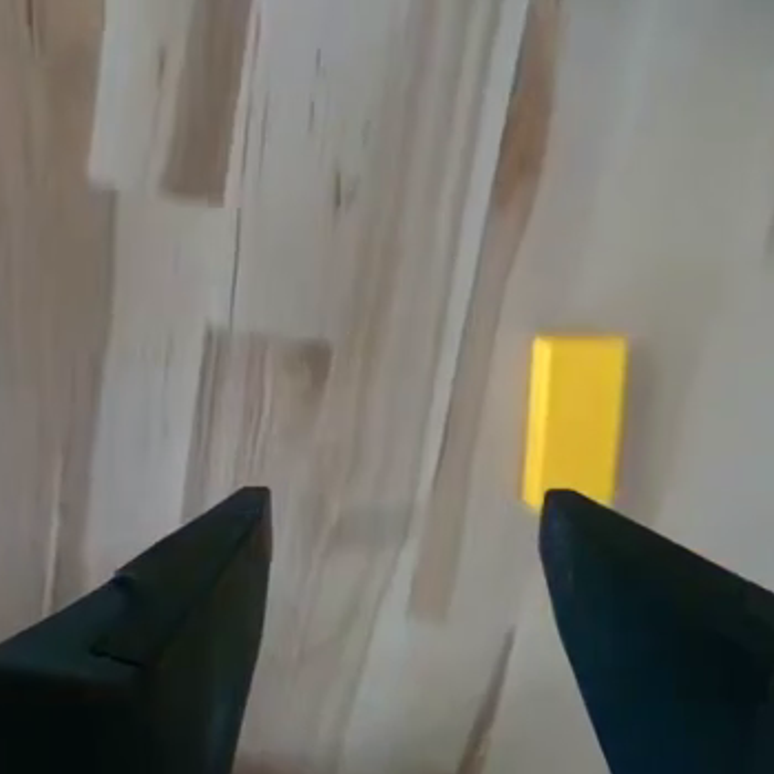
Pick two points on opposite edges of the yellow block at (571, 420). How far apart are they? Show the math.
Physical size: about 3.3 cm
Edge pixels: (526, 417), (623, 425)
Size in the image = sqrt((623 - 526)^2 + (425 - 417)^2) = 97 px
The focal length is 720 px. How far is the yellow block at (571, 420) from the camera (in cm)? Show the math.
Depth = focal length * physical size / size in the image = 720 * 3.3 / 97 = 24.5 cm
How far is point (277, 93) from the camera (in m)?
0.229
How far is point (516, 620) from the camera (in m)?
0.279
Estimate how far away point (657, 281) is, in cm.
25.3
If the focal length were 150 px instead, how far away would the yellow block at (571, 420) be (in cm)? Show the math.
Depth = focal length * physical size / size in the image = 150 * 3.3 / 97 = 5.1 cm
